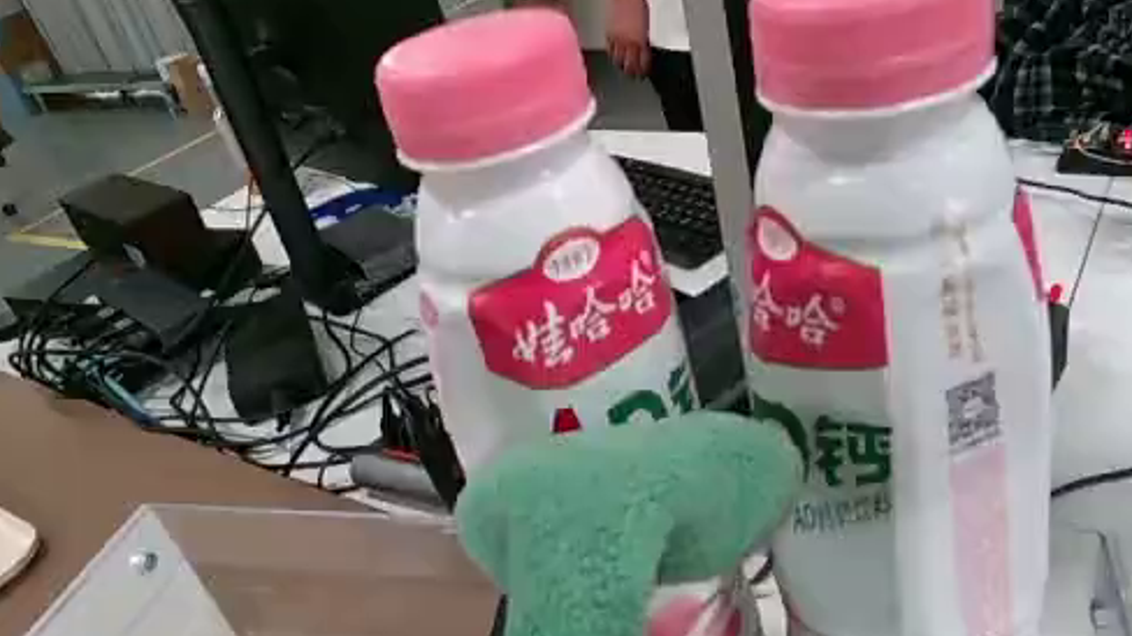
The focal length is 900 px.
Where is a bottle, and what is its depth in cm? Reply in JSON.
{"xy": [896, 305], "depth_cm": 15.4}
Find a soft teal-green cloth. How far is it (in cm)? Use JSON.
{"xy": [588, 518], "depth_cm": 13.4}
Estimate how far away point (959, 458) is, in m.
0.169
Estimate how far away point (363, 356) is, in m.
0.861
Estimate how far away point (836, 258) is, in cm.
15.6
